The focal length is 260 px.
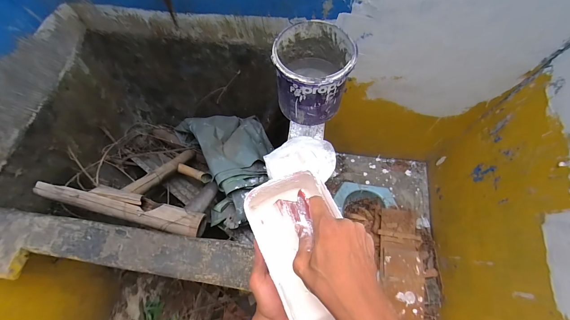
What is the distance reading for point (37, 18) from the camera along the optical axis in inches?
31.40

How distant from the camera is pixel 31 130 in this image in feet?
2.63

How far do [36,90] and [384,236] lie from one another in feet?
4.77

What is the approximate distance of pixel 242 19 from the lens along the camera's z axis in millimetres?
823

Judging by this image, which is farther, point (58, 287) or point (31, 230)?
point (58, 287)

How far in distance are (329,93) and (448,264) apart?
3.271 feet

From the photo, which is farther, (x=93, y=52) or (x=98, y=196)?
(x=93, y=52)

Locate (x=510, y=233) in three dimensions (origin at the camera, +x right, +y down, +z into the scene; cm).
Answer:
(72.6, 23.8, 84.3)

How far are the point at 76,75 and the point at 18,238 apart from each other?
600 millimetres

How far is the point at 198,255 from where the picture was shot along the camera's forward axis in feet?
1.99

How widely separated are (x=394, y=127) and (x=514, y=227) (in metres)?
0.74

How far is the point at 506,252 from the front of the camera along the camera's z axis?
2.760 feet

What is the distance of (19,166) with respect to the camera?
0.78 m

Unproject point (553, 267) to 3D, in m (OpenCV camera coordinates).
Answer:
(0.702, 0.283, 0.684)

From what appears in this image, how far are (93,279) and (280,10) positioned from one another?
1.23 meters

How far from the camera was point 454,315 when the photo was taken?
3.371 ft

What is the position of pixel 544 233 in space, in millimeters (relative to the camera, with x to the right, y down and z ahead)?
(720, 204, 725)

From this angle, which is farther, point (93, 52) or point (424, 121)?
point (424, 121)

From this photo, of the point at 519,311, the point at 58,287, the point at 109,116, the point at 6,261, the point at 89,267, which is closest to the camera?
the point at 6,261

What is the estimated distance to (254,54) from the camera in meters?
0.95

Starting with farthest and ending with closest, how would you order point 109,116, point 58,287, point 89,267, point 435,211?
1. point 435,211
2. point 109,116
3. point 89,267
4. point 58,287

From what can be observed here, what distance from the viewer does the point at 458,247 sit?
1084 mm

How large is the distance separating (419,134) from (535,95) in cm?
55.1
